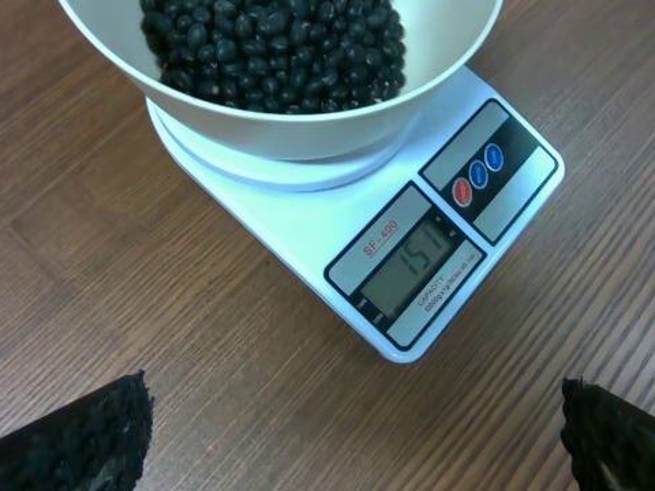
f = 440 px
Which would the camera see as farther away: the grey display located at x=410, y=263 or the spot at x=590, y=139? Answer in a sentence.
The spot at x=590, y=139 is the more distant one.

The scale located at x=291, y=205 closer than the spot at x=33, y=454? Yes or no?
no

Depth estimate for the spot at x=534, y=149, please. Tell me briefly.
24 cm.

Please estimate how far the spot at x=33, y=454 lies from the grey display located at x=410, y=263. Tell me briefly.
Best guess: 17 cm.

